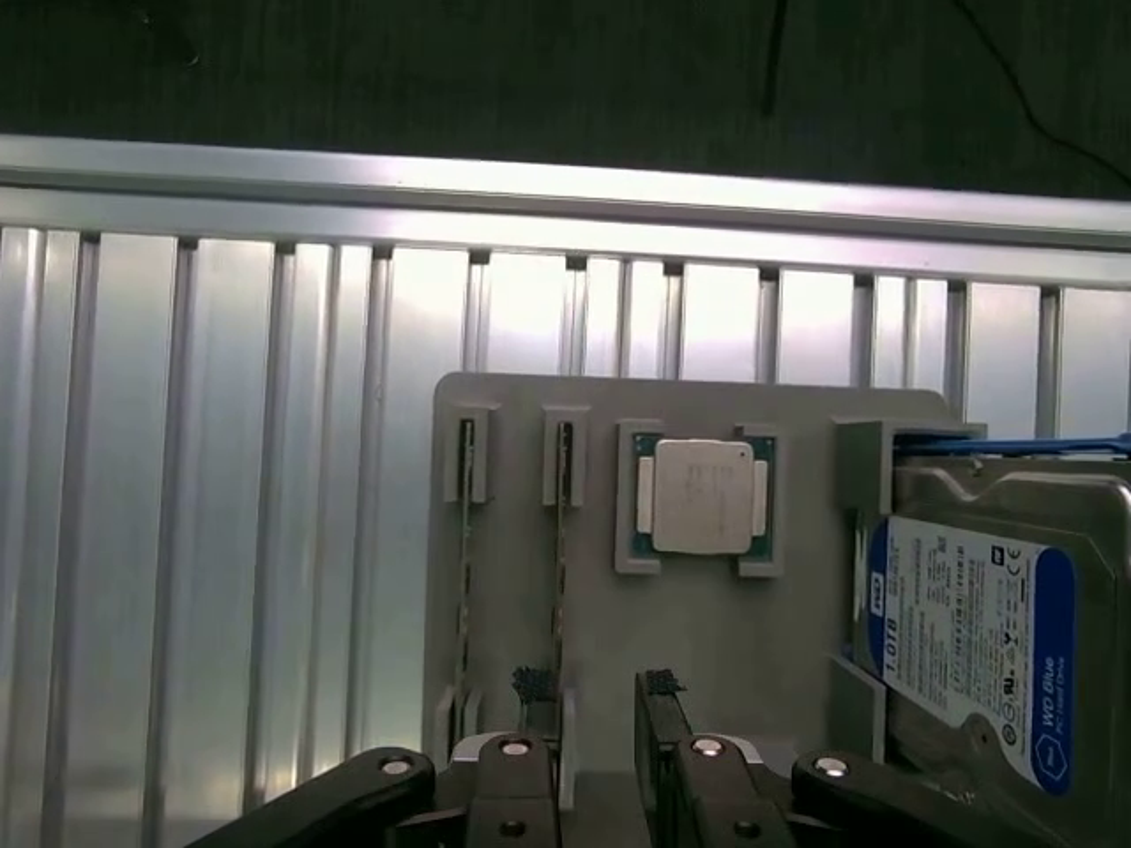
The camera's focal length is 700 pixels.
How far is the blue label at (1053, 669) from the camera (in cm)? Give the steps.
Physical size ~ 5.8 cm
Edge pixels: (1050, 792), (1056, 550)
Size in the image = sqrt((1056 - 1050)**2 + (792 - 550)**2) = 242 px
Depth = focal length * physical size / size in the image = 700 * 5.8 / 242 = 16.8 cm
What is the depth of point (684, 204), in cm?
28.7
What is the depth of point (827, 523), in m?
0.278
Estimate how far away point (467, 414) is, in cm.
25.5
